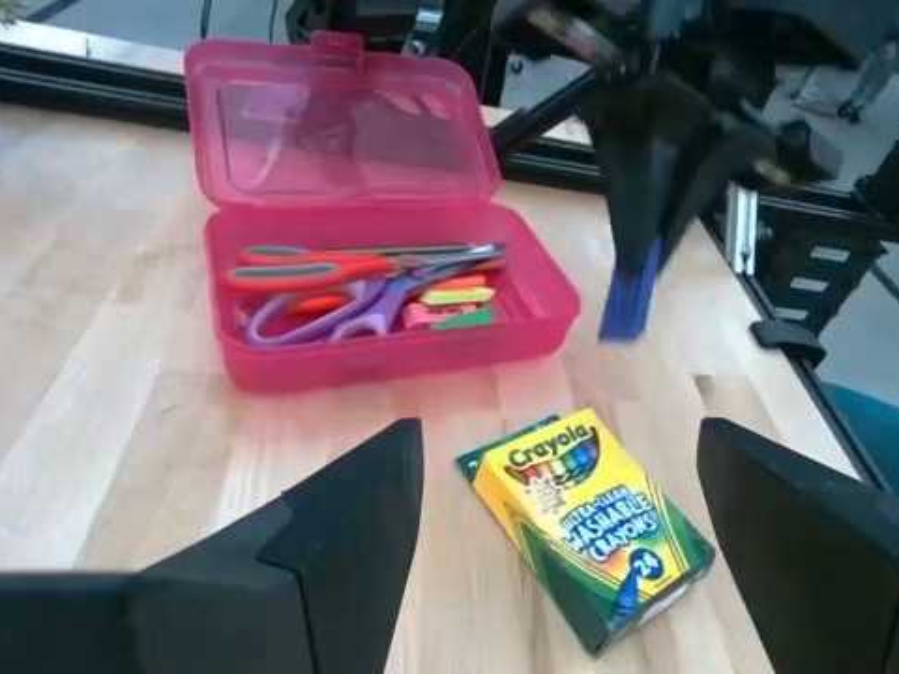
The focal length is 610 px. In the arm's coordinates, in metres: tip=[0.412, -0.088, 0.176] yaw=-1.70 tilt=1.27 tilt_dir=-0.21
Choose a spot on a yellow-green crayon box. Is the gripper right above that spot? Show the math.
Yellow-green crayon box: pixel (607, 542)
Going straight down, the gripper lands: below the image
Offset right in the image ≈ 0.068 m
Offset up in the image ≈ 0.088 m
Image right, in the arm's axes = (cos(yaw), sin(yaw)) = (cos(-1.70), sin(-1.70)) = (-0.129, -0.992)
Image up, in the arm's axes = (-sin(yaw), cos(yaw)) = (0.992, -0.129)
Move = offset right × image right + offset up × image up = 0.068 × (-0.129, -0.992) + 0.088 × (0.992, -0.129) = (0.079, -0.079) m
New position = tip + move = (0.412, -0.088) + (0.079, -0.079) = (0.491, -0.167) m
Length of the move = √(0.079² + (-0.079)²) = 0.112 m
Lined up (within 0.02 m)? 0.112 ≥ 0.02, so no
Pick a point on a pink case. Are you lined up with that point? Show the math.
Pink case: pixel (345, 160)
Going straight down, the gripper lands: below the image
Offset right in the image ≈ -0.108 m
Offset up in the image ≈ 0.354 m
Image right, in the arm's axes = (cos(yaw), sin(yaw)) = (cos(-1.70), sin(-1.70)) = (-0.129, -0.992)
Image up, in the arm's axes = (-sin(yaw), cos(yaw)) = (0.992, -0.129)
Move = offset right × image right + offset up × image up = -0.108 × (-0.129, -0.992) + 0.354 × (0.992, -0.129) = (0.365, 0.061) m
New position = tip + move = (0.412, -0.088) + (0.365, 0.061) = (0.777, -0.027) m
Length of the move = √(0.365² + 0.061²) = 0.370 m
Lined up (within 0.02 m)? 0.370 ≥ 0.02, so no
